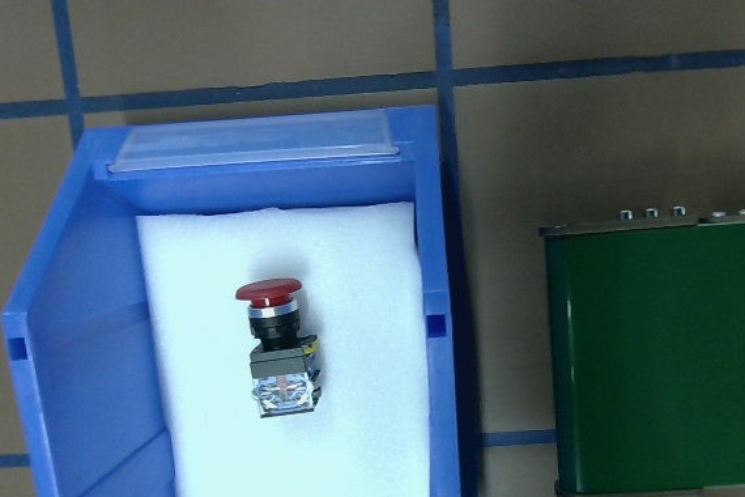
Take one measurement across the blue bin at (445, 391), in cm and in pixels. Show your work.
Actual size ~ 20.1 cm
Opposite edges: (14, 390), (454, 366)
Size in pixels = sqrt((454 - 14)**2 + (390 - 366)**2) = 441 px
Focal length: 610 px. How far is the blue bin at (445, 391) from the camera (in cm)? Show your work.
Distance from the camera = focal length * actual size / size in pixels = 610 * 20.1 / 441 = 27.8 cm
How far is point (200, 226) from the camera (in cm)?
36.6
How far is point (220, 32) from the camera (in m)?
0.377
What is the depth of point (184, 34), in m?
0.377
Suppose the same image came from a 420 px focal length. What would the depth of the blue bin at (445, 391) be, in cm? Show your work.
Distance from the camera = focal length * actual size / size in pixels = 420 * 20.1 / 441 = 19.1 cm
